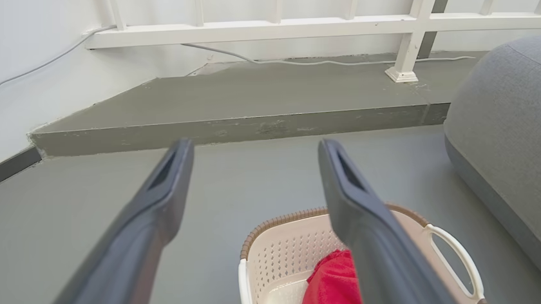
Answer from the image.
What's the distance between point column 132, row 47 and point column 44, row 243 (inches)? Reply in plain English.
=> Estimated: 20.8 in.
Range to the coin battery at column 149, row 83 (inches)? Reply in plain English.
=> I can't spot any coin battery.
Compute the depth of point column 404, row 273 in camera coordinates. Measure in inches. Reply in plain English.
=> It's 2.8 in away.
